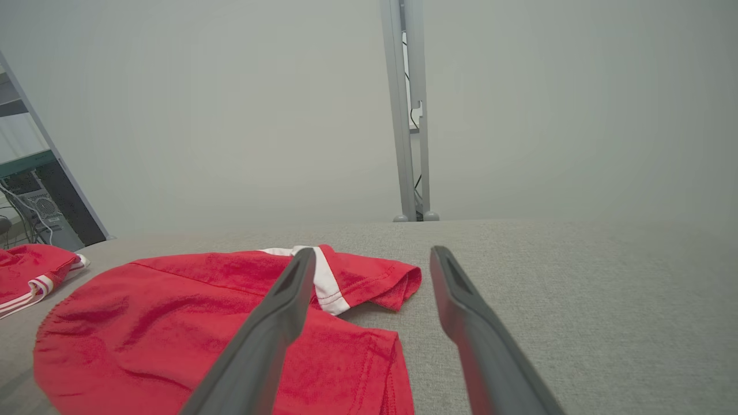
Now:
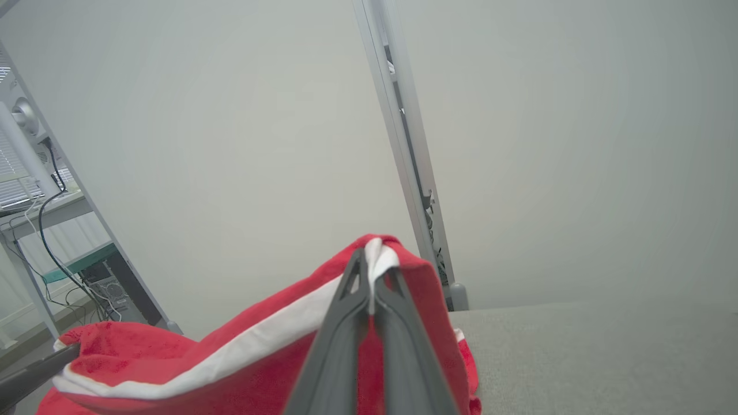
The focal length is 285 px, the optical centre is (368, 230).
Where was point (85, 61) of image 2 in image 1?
out of view
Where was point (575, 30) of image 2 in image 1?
out of view
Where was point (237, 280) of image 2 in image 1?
[191, 194]
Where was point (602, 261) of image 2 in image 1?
[571, 202]
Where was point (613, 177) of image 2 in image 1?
[598, 113]
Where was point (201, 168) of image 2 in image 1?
[155, 50]
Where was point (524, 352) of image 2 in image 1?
[506, 243]
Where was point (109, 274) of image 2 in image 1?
[39, 187]
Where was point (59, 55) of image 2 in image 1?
out of view
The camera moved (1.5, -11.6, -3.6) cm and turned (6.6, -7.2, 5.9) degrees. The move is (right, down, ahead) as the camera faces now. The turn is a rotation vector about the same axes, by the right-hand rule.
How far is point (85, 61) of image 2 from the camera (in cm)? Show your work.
In image 1: out of view, so can't triangulate
Estimated depth ~ 70.2 cm
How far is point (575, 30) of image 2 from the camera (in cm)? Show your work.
In image 1: out of view, so can't triangulate
Estimated depth ~ 47.8 cm
